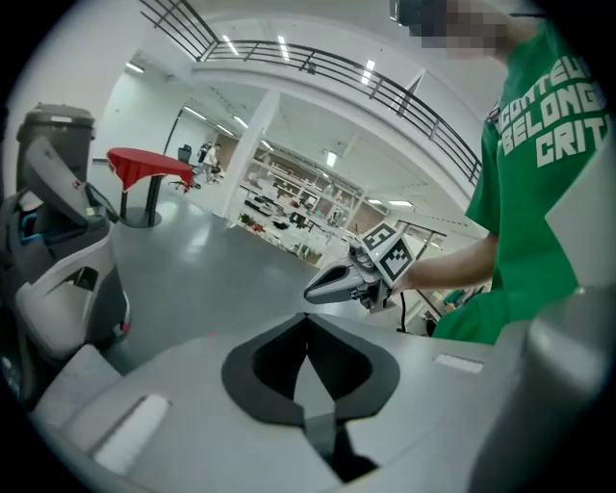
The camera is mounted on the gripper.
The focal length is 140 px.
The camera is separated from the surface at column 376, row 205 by 616 cm.
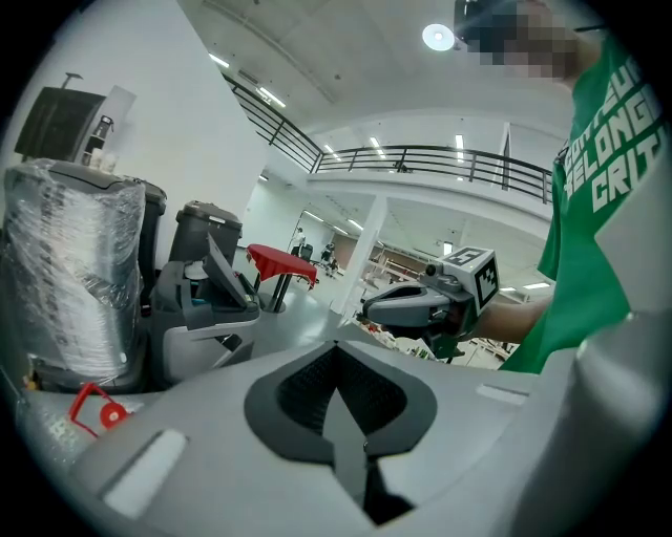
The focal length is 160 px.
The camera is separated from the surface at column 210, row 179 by 139 cm.
